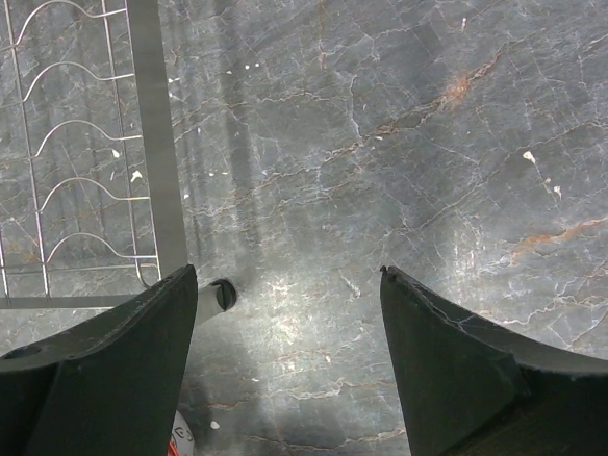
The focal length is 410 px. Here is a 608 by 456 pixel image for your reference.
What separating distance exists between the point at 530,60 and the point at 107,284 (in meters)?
0.333

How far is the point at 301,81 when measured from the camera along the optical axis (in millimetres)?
266

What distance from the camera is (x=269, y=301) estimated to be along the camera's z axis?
287 mm

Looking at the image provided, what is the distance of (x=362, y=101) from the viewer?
10.11 inches

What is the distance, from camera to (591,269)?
0.759 ft

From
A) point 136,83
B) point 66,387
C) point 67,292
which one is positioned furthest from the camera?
point 67,292

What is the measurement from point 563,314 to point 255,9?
0.269 m

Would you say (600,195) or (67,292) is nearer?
(600,195)

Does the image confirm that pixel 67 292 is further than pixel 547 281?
Yes

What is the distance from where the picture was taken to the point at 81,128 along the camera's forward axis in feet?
1.042

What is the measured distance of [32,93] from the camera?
32.8cm

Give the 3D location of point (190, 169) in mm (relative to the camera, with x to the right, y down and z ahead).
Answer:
(-83, -43, 294)

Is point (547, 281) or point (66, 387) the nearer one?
point (66, 387)

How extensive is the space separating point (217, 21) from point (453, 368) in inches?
10.76

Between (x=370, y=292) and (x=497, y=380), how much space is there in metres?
0.201

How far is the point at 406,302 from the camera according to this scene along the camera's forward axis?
0.117 m

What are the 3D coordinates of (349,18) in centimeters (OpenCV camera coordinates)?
(2.8, -13.0, 25.4)

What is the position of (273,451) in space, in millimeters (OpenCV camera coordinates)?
(-23, 167, 298)

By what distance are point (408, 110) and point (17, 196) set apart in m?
0.330

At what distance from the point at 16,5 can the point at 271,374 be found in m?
0.357

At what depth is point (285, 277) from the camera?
282 mm

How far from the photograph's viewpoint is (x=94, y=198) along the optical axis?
321 millimetres

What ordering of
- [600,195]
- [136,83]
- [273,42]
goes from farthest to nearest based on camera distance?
[136,83], [273,42], [600,195]
